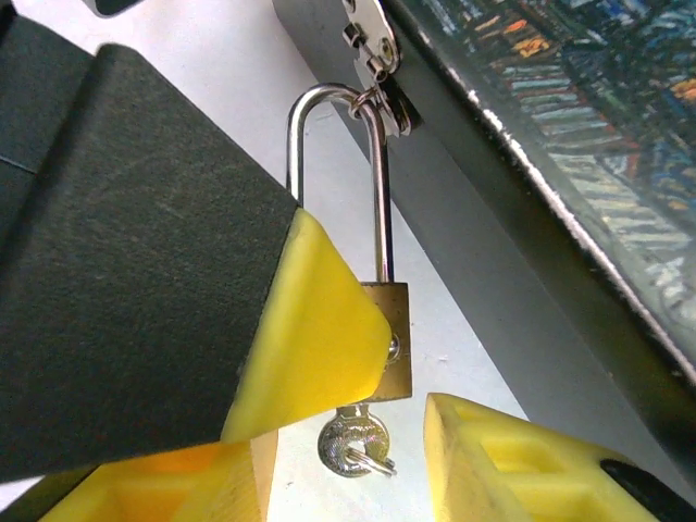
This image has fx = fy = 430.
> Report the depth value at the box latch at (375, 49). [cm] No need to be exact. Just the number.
9
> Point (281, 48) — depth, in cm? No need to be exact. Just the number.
19
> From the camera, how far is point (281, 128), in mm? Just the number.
173
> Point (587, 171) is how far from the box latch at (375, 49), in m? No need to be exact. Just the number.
0.05
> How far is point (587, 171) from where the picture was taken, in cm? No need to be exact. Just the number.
6
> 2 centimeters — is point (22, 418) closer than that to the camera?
No
